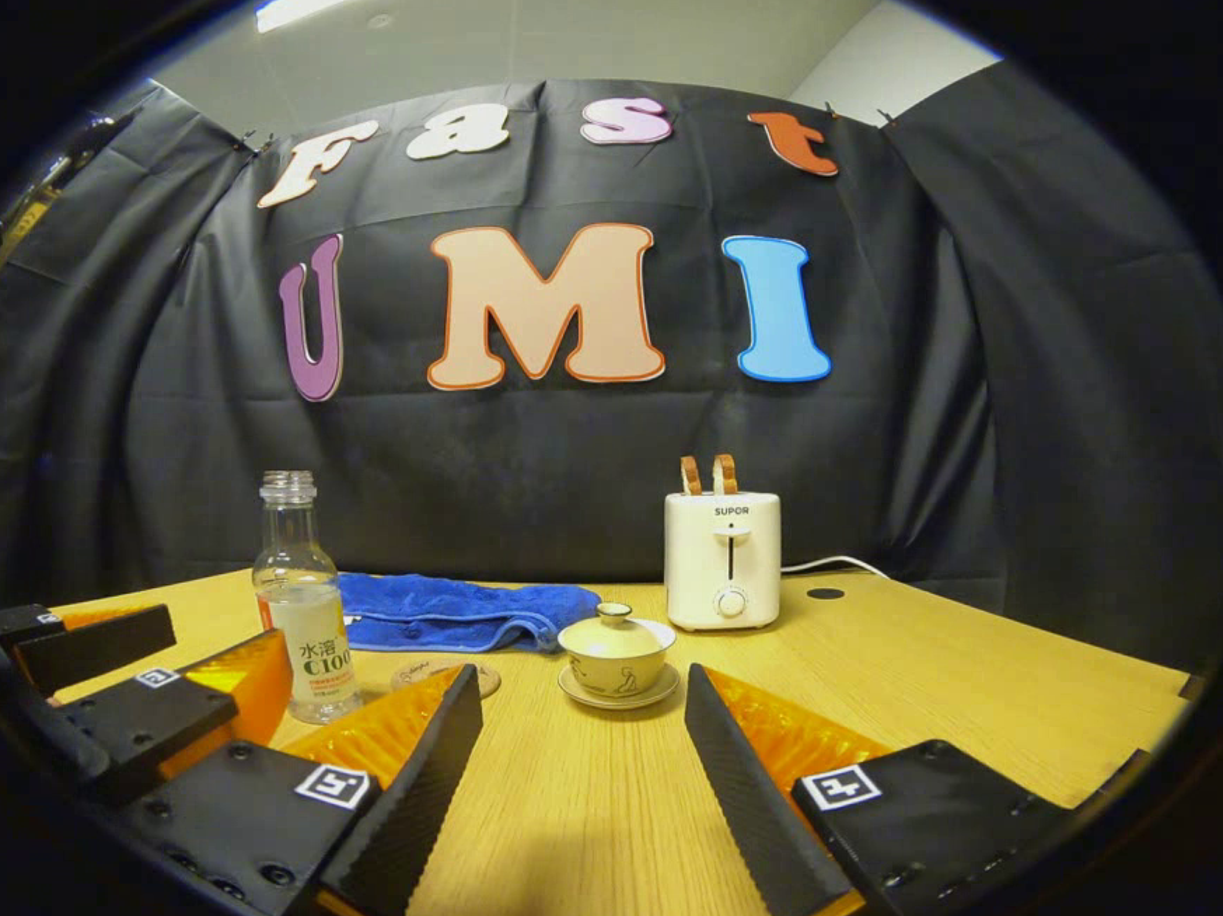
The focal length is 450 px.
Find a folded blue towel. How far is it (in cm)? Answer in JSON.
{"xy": [450, 616], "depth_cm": 44.2}
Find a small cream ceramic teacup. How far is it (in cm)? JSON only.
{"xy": [615, 651], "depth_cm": 29.0}
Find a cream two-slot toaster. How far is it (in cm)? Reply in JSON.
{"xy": [723, 560], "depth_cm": 45.6}
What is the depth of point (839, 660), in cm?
34.5
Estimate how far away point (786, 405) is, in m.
0.660
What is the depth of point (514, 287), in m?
0.644
